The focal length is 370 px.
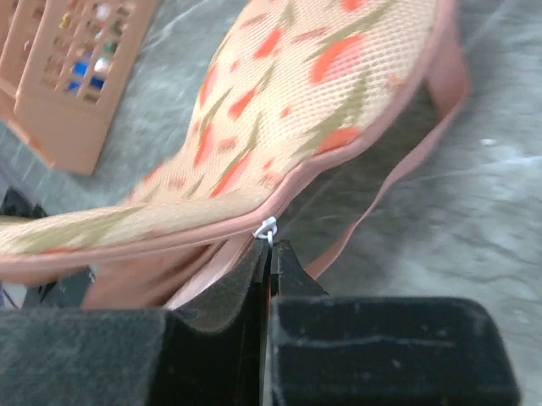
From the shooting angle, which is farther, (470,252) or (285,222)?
(285,222)

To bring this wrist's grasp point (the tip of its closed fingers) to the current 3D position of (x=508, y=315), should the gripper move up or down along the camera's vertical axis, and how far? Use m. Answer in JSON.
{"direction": "down", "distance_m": 0.036}

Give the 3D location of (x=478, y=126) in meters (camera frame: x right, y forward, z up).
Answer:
(0.110, 0.189, 0.041)

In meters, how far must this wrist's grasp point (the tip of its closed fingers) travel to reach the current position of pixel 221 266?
0.038

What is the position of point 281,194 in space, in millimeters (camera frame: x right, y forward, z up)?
(5, 153, 3)

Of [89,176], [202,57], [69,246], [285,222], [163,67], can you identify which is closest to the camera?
[69,246]

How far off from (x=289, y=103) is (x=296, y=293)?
133mm

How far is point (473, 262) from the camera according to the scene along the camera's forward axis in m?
0.183

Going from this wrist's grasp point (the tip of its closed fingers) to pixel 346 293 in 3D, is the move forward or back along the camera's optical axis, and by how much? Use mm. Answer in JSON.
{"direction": "forward", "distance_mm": 73}

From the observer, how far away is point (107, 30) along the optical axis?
377 millimetres

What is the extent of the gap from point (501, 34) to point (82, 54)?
0.364 meters

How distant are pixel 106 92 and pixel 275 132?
11.19 inches

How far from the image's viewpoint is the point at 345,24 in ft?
0.628

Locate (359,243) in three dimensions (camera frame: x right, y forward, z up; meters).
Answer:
(0.054, 0.221, -0.024)

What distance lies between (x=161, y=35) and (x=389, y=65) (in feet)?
0.964

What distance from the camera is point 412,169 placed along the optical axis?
205mm

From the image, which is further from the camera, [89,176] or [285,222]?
[89,176]

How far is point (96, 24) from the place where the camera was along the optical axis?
14.50 inches

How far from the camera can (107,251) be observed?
15.3cm

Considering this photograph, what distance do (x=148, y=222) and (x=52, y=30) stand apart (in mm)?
293

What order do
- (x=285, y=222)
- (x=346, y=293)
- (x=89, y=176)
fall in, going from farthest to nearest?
(x=89, y=176)
(x=285, y=222)
(x=346, y=293)

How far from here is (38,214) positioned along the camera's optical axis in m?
0.485

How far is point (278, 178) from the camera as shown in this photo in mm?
161

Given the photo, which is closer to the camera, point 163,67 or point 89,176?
point 163,67

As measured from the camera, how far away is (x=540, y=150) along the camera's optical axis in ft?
0.561

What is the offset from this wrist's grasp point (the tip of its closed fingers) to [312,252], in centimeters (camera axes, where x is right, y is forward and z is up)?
(2.6, 9.1, -1.4)

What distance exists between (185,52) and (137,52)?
0.084 m
